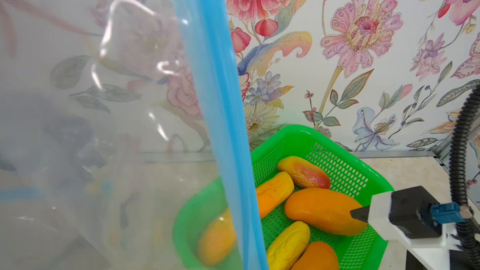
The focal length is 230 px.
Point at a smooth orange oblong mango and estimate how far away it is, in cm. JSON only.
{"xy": [318, 207], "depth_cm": 43.5}
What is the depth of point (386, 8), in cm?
41.0
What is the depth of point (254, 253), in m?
0.09
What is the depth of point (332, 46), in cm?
44.0
